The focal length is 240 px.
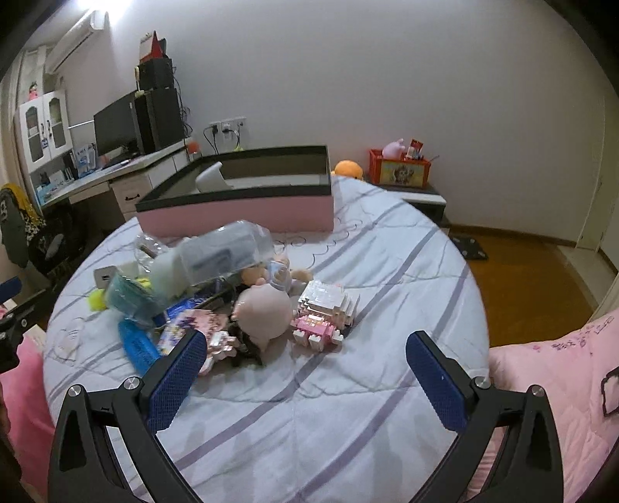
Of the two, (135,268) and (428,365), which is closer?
(428,365)

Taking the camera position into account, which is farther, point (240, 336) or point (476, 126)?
point (476, 126)

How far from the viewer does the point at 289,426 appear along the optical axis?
0.115m

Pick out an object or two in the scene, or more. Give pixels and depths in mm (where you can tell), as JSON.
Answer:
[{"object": "blue case", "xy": [136, 347], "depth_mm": 144}, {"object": "clear plastic bag", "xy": [228, 255]}]

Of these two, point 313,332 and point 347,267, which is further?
point 347,267

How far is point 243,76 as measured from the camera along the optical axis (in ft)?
3.320

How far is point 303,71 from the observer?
3.239 feet

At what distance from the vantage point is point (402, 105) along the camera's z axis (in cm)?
105.1

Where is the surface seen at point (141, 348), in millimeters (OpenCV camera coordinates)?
(-125, 64, 144)

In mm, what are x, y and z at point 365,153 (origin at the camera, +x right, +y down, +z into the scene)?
(361, -660, 1270)

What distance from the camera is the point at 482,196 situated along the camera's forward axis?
1.309m

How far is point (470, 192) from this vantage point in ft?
4.295

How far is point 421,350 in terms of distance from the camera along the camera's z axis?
9.2 cm

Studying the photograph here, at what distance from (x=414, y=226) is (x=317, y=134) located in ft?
3.889

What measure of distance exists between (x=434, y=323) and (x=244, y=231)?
15.7 cm

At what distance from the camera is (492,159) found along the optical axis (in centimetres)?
112.5

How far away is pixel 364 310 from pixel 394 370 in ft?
0.183

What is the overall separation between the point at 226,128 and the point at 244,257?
4.584 feet
